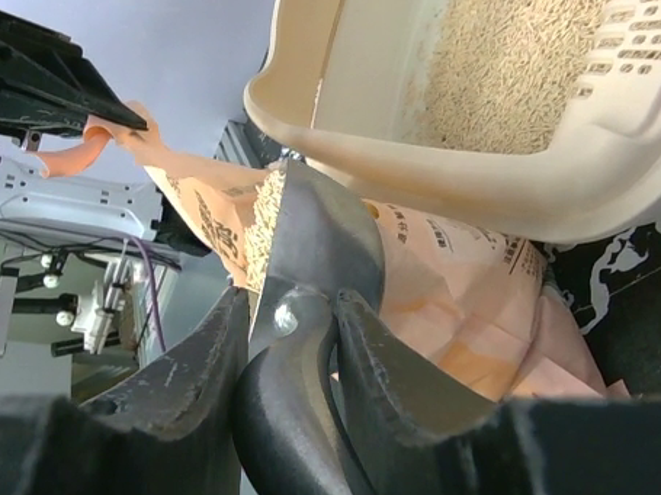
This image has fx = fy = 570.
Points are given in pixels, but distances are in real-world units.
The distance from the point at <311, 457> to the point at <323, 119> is 45.9 cm.
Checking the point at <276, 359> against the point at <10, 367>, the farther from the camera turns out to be the point at <10, 367>.
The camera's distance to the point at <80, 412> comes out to 3.9 cm.
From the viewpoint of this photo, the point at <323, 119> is 52.1 cm away.
